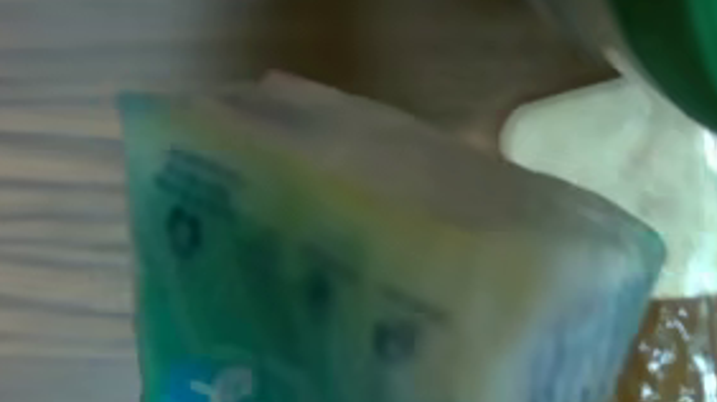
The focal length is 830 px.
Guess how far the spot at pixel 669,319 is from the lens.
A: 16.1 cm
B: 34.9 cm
A
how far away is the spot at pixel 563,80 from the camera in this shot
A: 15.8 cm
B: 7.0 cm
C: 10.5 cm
A
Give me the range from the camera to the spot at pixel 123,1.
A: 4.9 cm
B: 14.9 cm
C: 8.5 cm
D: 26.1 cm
B
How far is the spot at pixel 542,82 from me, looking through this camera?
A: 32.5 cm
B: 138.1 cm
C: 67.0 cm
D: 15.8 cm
D
